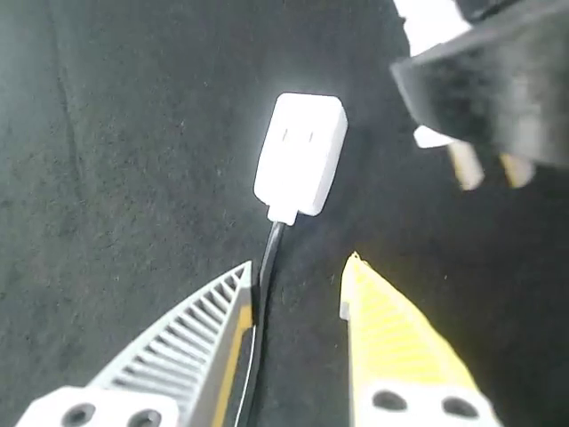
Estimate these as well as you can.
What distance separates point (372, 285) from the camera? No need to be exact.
I'd estimate 5 inches.

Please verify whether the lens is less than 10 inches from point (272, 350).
Yep.

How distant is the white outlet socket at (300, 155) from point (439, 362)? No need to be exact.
They're about 4 inches apart.

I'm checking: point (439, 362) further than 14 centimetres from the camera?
Nope.

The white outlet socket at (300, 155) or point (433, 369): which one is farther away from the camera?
It's the white outlet socket at (300, 155).

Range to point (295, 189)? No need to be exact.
Around 7 inches.

